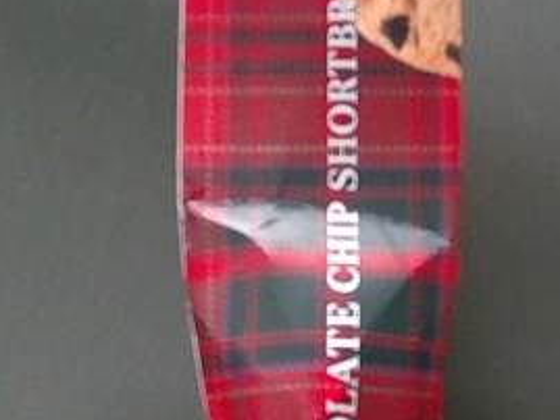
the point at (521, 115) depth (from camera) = 20.6 centimetres.
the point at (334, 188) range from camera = 9.9 centimetres.
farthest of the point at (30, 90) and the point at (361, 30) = The point at (30, 90).
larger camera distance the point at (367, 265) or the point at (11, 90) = The point at (11, 90).
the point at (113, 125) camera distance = 21.6 centimetres.
